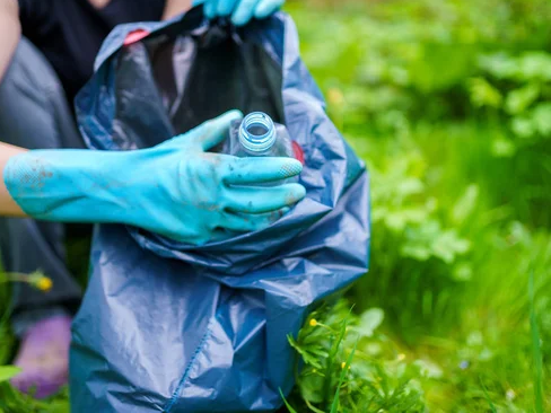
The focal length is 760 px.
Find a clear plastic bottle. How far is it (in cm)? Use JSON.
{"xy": [259, 137], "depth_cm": 74.4}
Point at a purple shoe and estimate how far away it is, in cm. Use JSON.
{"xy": [44, 357], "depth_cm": 96.4}
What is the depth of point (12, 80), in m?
0.96
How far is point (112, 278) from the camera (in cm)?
79.3
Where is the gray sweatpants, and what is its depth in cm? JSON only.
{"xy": [34, 128], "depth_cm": 96.0}
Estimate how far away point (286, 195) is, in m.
0.76
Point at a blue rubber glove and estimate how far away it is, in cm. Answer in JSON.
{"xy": [157, 185], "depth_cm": 77.9}
